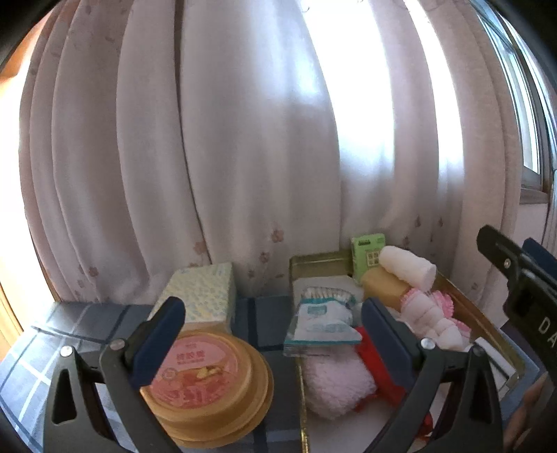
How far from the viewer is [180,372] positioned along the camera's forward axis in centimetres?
13.0

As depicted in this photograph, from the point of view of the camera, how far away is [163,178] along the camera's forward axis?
241 mm

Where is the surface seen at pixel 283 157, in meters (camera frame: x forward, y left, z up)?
(0.243, -0.013, 0.097)

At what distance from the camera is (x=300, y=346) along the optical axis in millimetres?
145

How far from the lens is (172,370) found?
130mm

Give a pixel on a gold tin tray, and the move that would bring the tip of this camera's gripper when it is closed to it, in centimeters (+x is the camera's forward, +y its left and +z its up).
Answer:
(320,265), offset (18.0, -7.1, -0.6)

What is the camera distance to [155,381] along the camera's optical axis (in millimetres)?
118

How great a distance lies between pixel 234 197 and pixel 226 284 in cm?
11.0

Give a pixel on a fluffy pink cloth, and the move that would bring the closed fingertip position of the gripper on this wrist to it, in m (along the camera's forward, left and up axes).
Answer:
(334, 386), offset (-0.023, -0.040, -0.060)

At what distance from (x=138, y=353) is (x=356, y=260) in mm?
283

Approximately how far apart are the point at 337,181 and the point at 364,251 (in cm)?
10.6

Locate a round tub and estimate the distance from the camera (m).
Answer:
[205, 386], 0.118 m

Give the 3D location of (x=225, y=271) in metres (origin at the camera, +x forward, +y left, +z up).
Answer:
(0.282, 0.065, -0.045)

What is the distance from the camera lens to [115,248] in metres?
0.261

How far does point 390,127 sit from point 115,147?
38.1 cm

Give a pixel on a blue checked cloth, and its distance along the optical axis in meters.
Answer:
[265,320], 0.261 meters

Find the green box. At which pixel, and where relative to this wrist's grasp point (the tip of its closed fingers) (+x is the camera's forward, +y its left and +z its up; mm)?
[367,256], offset (150, -135, 8)

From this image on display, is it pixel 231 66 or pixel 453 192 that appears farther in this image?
pixel 453 192

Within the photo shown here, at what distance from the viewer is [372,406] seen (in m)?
0.117

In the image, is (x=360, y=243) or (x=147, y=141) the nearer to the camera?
(x=147, y=141)

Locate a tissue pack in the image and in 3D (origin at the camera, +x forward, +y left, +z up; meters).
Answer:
(205, 296), at (0.226, 0.076, -0.066)

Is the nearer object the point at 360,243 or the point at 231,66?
the point at 231,66

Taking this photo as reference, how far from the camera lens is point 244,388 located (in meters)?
0.119
